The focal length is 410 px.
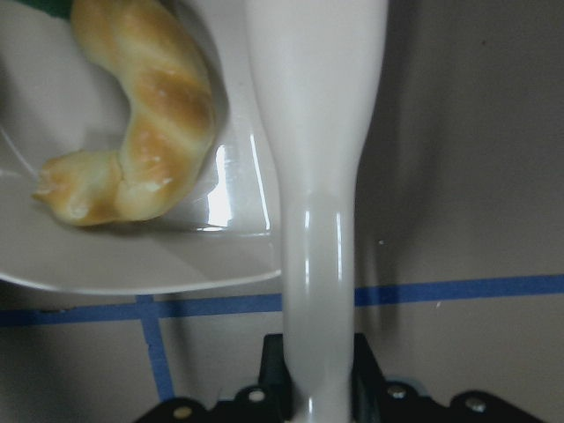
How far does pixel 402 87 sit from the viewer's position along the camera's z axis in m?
0.175

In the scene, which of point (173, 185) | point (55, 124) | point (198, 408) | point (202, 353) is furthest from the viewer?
point (202, 353)

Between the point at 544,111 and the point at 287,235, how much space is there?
0.414 ft

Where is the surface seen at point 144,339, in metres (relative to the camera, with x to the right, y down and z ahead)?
(-0.076, 0.070, 0.225)

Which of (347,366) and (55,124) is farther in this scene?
(55,124)

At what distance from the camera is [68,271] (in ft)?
0.553

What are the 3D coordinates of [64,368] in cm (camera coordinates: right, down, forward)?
(-12.7, 9.1, 23.7)

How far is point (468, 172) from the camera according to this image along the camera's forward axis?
0.182 meters

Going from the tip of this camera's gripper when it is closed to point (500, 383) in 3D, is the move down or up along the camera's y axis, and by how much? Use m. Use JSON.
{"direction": "down", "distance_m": 0.030}

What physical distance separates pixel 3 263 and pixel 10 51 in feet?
0.322

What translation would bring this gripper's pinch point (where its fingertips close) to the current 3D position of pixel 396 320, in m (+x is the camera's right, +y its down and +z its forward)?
(0.045, -0.004, 0.046)

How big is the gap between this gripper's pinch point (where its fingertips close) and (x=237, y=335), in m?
0.069

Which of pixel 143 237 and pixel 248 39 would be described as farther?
pixel 143 237

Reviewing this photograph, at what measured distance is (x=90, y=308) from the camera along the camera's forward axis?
223mm

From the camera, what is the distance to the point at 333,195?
0.124m

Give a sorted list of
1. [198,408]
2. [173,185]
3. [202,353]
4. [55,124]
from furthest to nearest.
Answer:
[202,353], [55,124], [173,185], [198,408]

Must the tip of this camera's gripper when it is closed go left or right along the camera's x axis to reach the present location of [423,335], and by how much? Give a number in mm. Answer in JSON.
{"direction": "right", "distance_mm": 59}

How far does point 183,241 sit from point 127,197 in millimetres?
37

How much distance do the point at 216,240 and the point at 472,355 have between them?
142 mm

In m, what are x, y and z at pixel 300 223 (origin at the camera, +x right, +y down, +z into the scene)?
(0.005, 0.003, 0.126)

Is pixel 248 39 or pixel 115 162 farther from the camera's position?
pixel 115 162

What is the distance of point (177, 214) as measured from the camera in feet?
0.658

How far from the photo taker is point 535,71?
0.549 feet

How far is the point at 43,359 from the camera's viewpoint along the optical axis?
0.236m

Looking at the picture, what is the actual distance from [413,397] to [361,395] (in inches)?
0.89

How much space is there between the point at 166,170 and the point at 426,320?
14.3cm

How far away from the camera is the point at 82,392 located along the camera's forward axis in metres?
0.241
